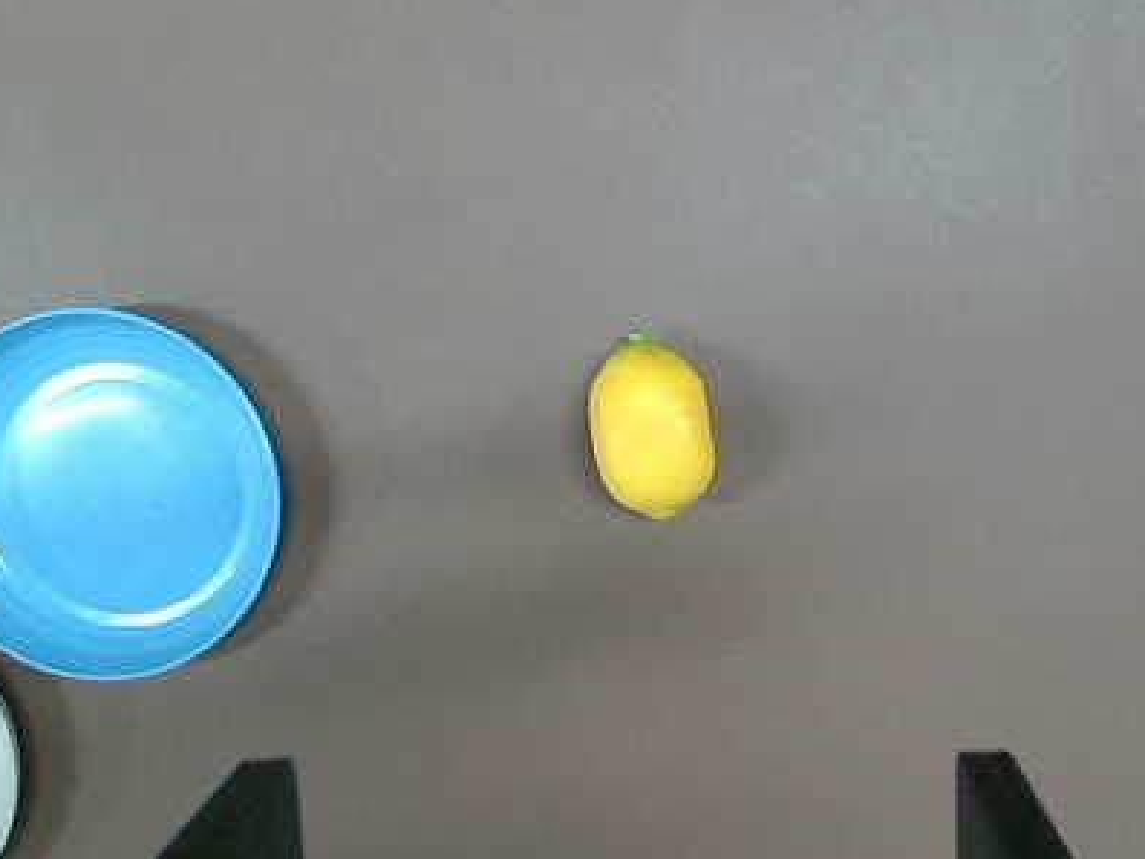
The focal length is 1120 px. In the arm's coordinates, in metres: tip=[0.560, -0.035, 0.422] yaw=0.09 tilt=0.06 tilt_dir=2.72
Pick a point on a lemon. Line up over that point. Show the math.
Lemon: at (650, 430)
Spot straight below the gripper: (720, 409)
Gap right in the picture ≈ -0.030 m
Gap up in the picture ≈ -0.002 m
Picture right, in the arm's axes = (cos(yaw), sin(yaw)) = (cos(0.09), sin(0.09)) = (0.996, 0.090)
Picture up, in the arm's axes = (-sin(yaw), cos(yaw)) = (-0.090, 0.996)
Move = gap right × picture right + gap up × picture up = -0.030 × (0.996, 0.090) + (-0.002) × (-0.090, 0.996) = (-0.030, -0.005) m
Goal = tip + move = (0.560, -0.035) + (-0.030, -0.005) = (0.530, -0.040) m
Length of the move = √((-0.030)² + (-0.005)²) = 0.030 m
Lined up before the move (within 0.02 m)? 0.030 ≥ 0.02, so no
